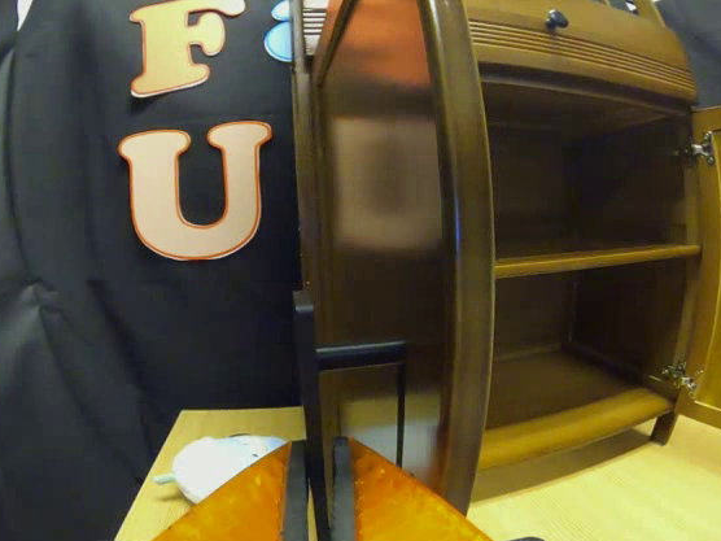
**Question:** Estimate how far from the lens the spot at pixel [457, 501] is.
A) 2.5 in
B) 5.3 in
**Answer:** B) 5.3 in

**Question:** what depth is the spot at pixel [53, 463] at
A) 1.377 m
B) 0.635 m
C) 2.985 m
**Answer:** B) 0.635 m

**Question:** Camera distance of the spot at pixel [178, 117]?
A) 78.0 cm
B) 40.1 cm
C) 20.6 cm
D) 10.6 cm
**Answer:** A) 78.0 cm

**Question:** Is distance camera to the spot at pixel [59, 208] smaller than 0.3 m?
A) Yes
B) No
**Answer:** B) No

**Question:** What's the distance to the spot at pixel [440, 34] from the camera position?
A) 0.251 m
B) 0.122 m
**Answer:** B) 0.122 m

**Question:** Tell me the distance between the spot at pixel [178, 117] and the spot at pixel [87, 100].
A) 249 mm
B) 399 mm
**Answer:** A) 249 mm

